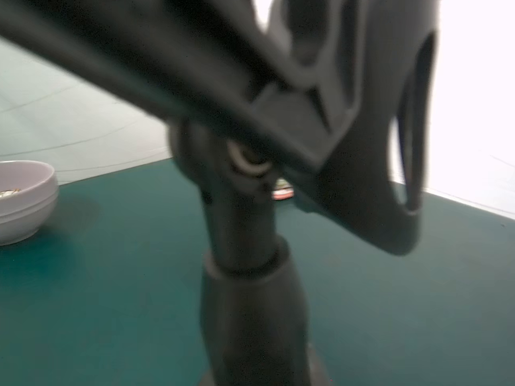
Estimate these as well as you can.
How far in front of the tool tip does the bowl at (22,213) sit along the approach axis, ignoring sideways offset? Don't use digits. Twenty centimetres
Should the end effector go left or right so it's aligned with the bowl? Left
